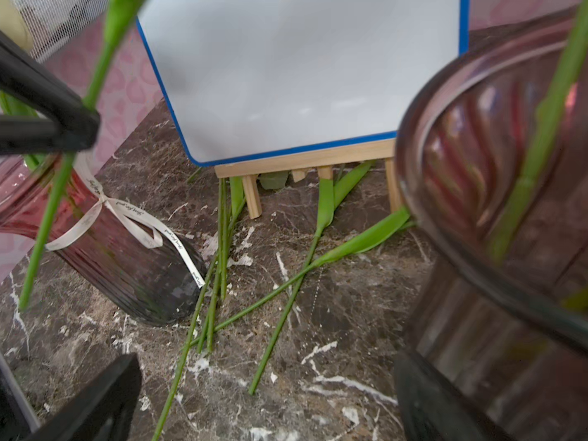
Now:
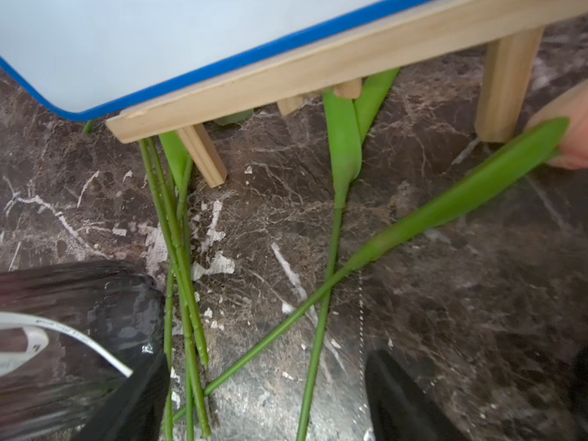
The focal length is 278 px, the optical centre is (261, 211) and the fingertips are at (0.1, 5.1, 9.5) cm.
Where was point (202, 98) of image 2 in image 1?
[261, 163]
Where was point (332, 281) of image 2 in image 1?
[302, 272]
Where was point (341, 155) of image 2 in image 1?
[322, 210]
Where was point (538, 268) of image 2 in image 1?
[411, 279]
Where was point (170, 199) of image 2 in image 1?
[227, 219]
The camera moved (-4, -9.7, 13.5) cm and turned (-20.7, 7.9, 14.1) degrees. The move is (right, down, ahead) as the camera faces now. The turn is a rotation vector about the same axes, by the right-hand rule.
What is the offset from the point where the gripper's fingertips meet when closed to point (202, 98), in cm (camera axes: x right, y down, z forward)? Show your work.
Match in image 1: (261, 163)
Lens distortion: small
Corrected for the turn = (261, 163) rotated by (20.7, -7.9, -14.1) degrees = (192, 54)
Parallax in y = 54 − 98 = -44 px
Pixels from centre = 54 − 211 = -157 px
Depth = (focal length × move down − pixels from centre × move ahead) ÷ parallax = (278 × (-9.7) − (-157) × 13.5) ÷ (-44) = (-2696.6 − (-2119.5)) ÷ (-44) = -577.1 ÷ (-44) = 13.1 cm
Right of the camera ≈ -2.8 cm
Down from the camera ≈ -5.0 cm
From the fingertips = (right, down, depth) − fingertips = (-2.8, -5.0, 13.1) − (0.1, 5.1, 9.5) = (-2.9, -10.1, 3.6) cm
Would the fingertips close on that exact spot? no
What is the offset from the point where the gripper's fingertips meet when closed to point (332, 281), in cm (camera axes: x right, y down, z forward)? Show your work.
Match in image 1: (302, 272)
Lens distortion: small
Corrected for the turn = (302, 272) rotated by (20.7, -7.9, -14.1) degrees = (264, 164)
Parallax in y = 164 − 281 = -117 px
Pixels from centre = 164 − 211 = -47 px
Depth = (focal length × move down − pixels from centre × move ahead) ÷ parallax = (278 × (-9.7) − (-47) × 13.5) ÷ (-117) = (-2696.6 − (-634.5)) ÷ (-117) = -2062.1 ÷ (-117) = 17.6 cm
Right of the camera ≈ 4.5 cm
Down from the camera ≈ 4.1 cm
From the fingertips = (right, down, depth) − fingertips = (4.5, 4.1, 17.6) − (0.1, 5.1, 9.5) = (4.4, -1.0, 8.1) cm
Would the fingertips close on that exact spot? no
